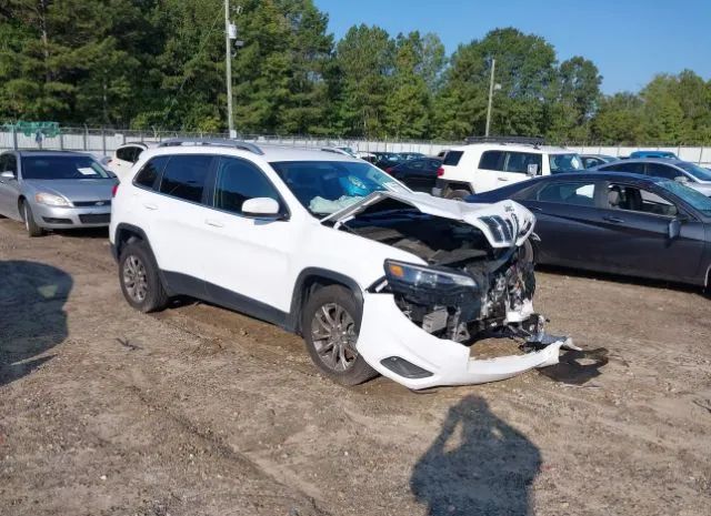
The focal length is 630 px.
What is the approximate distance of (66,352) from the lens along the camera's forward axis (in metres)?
5.52

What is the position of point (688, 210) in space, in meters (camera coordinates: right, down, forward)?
(4.06, -0.58, 7.67)

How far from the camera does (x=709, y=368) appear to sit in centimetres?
532

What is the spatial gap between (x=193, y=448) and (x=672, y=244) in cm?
621

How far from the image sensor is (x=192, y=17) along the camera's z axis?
55656 millimetres

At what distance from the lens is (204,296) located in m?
5.93

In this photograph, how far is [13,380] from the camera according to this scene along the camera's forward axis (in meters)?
4.88

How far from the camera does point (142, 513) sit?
3229mm

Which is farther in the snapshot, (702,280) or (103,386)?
(702,280)

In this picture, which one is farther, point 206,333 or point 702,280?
point 702,280

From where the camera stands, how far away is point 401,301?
4.36 metres

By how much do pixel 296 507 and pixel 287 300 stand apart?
203 cm

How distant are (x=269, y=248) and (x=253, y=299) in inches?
19.6

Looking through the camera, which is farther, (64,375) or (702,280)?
(702,280)

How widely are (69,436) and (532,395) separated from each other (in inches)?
127

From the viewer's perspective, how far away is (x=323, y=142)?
48031 millimetres

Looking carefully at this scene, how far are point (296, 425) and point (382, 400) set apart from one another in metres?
0.71

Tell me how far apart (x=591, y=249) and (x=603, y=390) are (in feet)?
12.5

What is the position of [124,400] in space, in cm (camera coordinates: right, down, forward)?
(-168, 104, 457)

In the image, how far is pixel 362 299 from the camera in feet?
14.5

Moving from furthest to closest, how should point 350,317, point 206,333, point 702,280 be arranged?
point 702,280, point 206,333, point 350,317

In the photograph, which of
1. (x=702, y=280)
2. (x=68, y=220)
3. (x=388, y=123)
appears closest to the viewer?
(x=702, y=280)

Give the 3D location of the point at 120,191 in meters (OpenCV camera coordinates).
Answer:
(-2.60, -0.74, 6.94)
